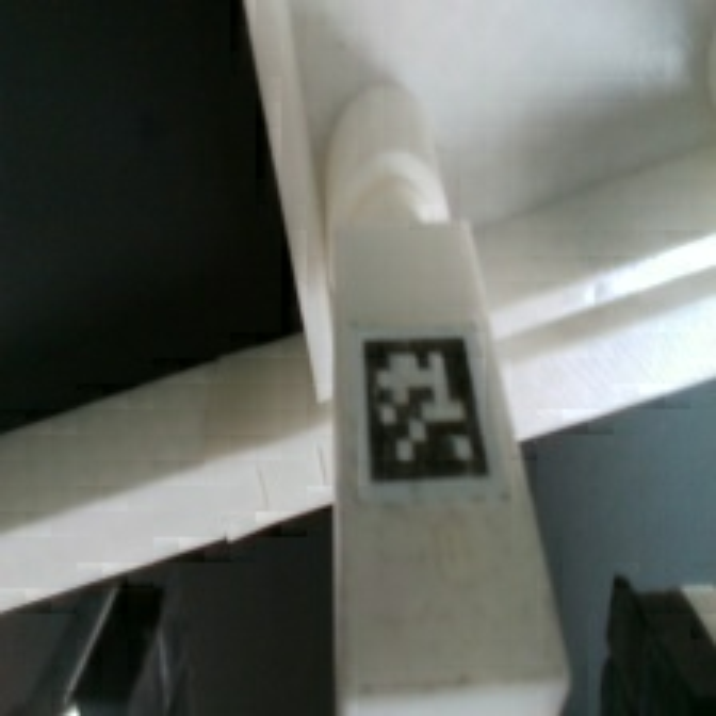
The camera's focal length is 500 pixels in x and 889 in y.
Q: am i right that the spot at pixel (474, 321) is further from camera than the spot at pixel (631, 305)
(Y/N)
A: N
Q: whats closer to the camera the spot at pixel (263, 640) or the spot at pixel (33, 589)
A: the spot at pixel (33, 589)
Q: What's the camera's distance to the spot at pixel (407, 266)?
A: 4.3 inches
